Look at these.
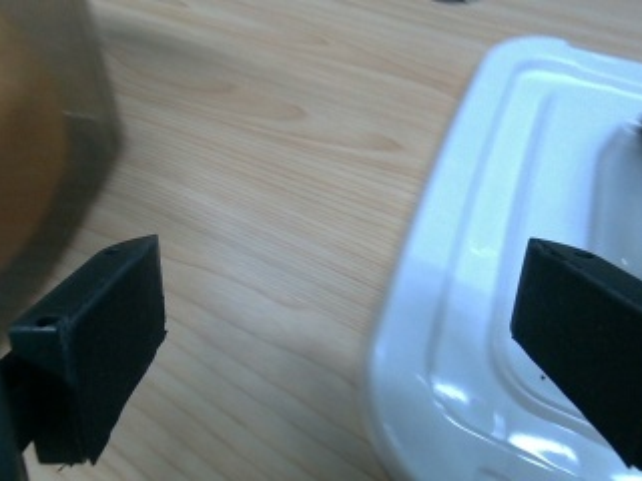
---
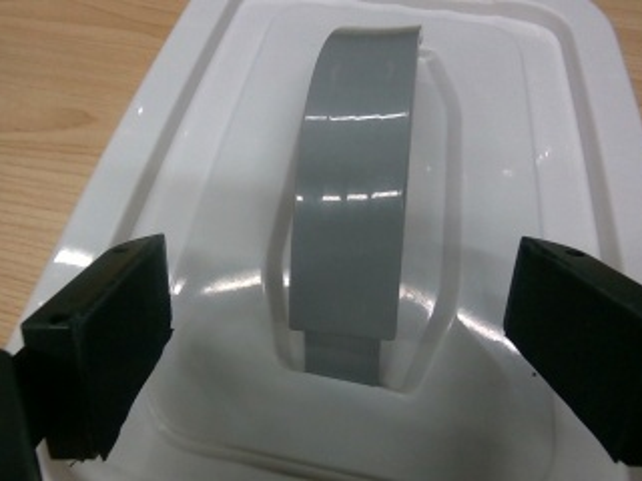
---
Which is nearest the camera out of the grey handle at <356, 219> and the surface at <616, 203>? grey handle at <356, 219>
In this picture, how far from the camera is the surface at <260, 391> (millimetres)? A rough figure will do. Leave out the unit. 113
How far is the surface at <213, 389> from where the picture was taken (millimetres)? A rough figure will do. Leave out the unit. 112
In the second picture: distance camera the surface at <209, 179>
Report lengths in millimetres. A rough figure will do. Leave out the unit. 145
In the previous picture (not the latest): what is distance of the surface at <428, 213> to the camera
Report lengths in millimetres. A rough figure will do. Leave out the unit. 183
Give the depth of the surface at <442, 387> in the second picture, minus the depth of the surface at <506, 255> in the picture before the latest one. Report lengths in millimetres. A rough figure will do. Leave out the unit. -56
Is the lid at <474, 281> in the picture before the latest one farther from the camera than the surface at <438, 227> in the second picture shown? Yep.
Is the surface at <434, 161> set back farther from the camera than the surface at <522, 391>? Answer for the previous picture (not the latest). Yep.
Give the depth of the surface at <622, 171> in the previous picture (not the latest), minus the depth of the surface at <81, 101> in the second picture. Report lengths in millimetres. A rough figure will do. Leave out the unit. 39
